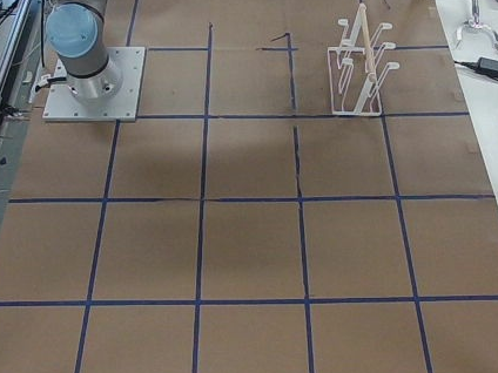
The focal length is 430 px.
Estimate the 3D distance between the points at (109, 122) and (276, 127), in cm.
45.3
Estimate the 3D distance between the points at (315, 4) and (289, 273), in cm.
85.5
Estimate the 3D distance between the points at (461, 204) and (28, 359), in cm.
102.3
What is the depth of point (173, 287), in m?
0.960
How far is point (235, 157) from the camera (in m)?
1.120
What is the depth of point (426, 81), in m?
1.232
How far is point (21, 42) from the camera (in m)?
2.265
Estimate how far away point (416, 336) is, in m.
0.907
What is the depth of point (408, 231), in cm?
102.0
